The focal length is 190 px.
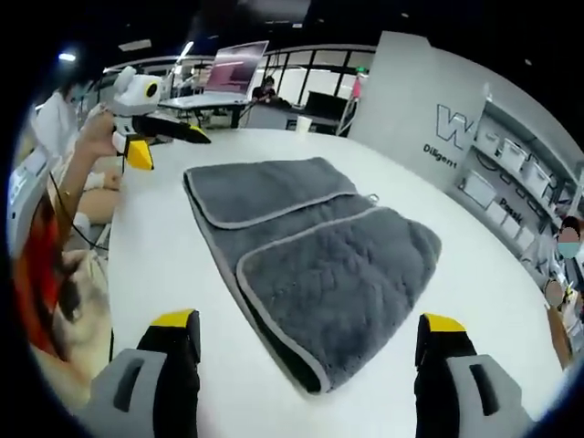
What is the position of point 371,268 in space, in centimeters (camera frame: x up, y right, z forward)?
(-4.9, 8.2, 21.7)

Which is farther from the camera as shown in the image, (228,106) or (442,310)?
(228,106)

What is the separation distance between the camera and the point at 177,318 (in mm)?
80

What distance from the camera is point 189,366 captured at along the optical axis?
2.06 inches

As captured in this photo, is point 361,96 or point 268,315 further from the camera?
point 361,96

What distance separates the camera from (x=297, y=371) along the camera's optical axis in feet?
0.397

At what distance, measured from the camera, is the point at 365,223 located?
0.979 ft

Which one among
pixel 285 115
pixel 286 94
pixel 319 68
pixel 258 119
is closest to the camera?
pixel 285 115

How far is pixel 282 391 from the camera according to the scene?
0.349 ft

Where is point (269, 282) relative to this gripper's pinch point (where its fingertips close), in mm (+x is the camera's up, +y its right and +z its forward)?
(5, -42, 44)

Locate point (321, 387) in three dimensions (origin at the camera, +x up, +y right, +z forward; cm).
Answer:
(-10.8, 1.3, 9.7)

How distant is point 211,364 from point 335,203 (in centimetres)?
30.3

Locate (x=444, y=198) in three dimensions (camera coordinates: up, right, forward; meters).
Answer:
(0.139, 0.673, 0.728)

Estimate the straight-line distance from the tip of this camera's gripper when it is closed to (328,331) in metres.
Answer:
0.033

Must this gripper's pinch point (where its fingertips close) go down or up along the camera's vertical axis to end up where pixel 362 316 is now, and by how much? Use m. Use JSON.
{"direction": "down", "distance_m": 0.027}

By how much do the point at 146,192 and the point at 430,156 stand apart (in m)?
2.810

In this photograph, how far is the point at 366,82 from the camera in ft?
7.001

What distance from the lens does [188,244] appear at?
0.195 m

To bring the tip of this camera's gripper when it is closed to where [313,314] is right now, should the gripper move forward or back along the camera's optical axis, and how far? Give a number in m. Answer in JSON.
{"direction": "forward", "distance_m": 0.025}

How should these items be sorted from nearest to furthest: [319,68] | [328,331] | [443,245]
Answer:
[328,331], [443,245], [319,68]

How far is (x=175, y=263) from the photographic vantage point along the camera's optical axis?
0.170 m

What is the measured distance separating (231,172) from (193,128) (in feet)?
0.379

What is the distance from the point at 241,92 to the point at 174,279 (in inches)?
25.64

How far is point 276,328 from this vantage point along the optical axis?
132 millimetres

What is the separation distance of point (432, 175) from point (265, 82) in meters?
3.006

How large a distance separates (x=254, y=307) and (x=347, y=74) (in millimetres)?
4176

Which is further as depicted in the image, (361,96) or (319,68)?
(319,68)
